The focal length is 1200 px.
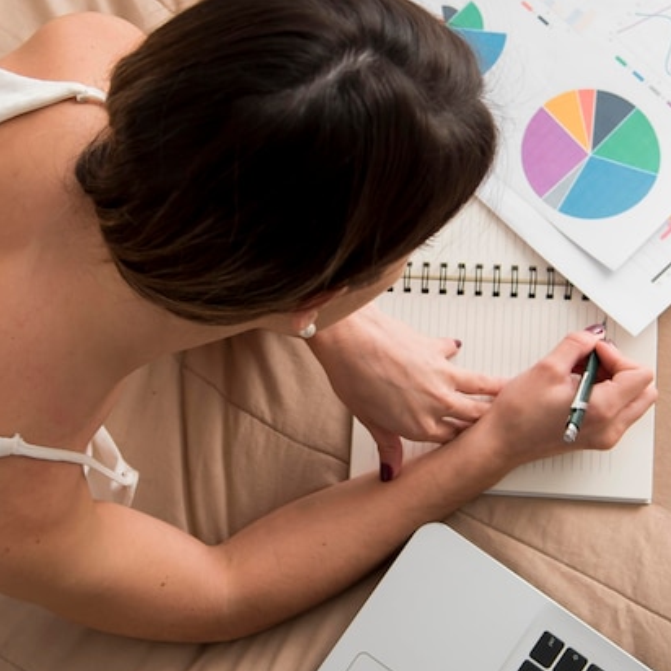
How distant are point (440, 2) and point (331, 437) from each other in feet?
1.28

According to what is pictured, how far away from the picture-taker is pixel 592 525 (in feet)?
3.16

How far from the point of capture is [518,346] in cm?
100

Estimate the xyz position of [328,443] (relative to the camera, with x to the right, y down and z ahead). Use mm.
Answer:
(-6, 91, 1012)

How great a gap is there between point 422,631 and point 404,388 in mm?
189

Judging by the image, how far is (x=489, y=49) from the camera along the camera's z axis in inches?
40.7

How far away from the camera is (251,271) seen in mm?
643

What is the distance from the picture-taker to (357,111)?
0.60 metres

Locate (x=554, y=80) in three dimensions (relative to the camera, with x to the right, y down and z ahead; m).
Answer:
(0.19, -0.22, 1.02)

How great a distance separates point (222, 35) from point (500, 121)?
1.42 ft

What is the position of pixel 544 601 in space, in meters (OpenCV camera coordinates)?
(0.16, 0.21, 0.93)

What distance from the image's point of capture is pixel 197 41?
24.9 inches

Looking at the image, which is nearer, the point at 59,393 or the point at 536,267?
the point at 59,393

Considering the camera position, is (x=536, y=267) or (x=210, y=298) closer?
(x=210, y=298)

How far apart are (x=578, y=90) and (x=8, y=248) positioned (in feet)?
1.64

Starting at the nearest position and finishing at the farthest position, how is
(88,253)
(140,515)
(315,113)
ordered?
(315,113) → (88,253) → (140,515)

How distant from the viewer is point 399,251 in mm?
675

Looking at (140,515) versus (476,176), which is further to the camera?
(140,515)

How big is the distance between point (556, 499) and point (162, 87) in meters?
0.51

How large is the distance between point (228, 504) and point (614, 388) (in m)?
0.33

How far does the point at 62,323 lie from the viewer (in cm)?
78

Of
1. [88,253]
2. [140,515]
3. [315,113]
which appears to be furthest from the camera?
[140,515]

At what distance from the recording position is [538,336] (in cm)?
100
